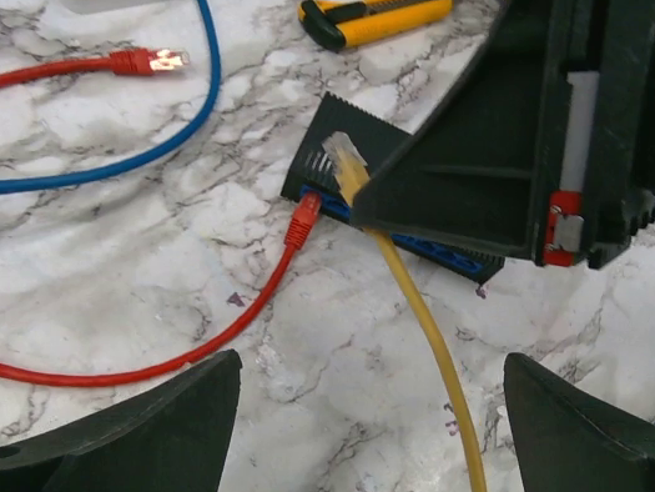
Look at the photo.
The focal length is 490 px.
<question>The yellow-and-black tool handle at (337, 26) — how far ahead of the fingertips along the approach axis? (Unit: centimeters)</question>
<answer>That'd be 27.8 cm.</answer>
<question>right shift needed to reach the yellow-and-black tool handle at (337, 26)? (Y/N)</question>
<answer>N</answer>
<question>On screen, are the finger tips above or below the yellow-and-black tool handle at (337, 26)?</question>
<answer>In the image, the finger tips are below the yellow-and-black tool handle at (337, 26).</answer>
